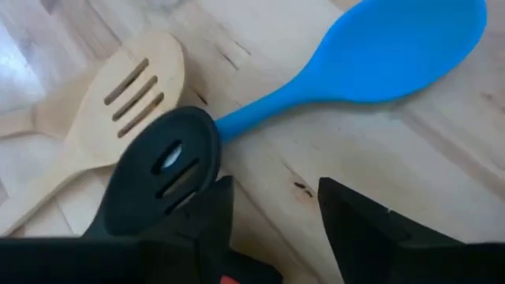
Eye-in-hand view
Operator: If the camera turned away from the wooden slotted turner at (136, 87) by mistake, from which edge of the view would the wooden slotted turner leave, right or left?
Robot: left
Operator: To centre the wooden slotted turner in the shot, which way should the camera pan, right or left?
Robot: left
